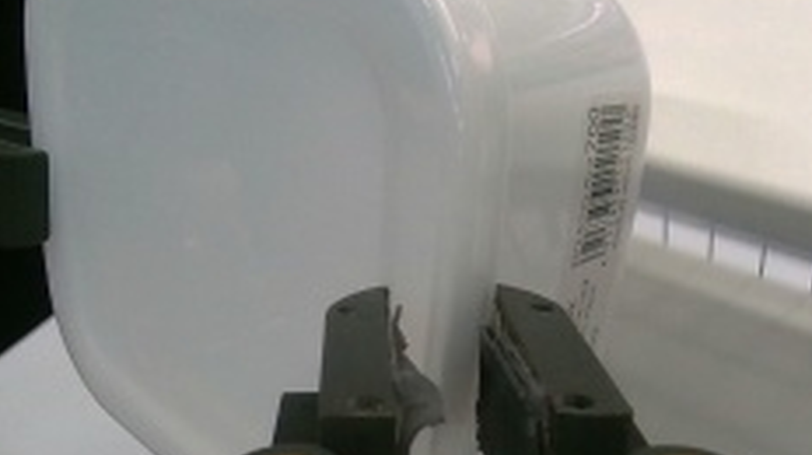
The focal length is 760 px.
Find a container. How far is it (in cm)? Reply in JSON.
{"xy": [341, 96], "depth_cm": 12.1}
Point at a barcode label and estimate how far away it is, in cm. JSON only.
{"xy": [614, 152], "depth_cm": 16.7}
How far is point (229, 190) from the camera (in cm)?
16.2
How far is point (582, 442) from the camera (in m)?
0.075
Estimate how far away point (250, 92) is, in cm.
14.4
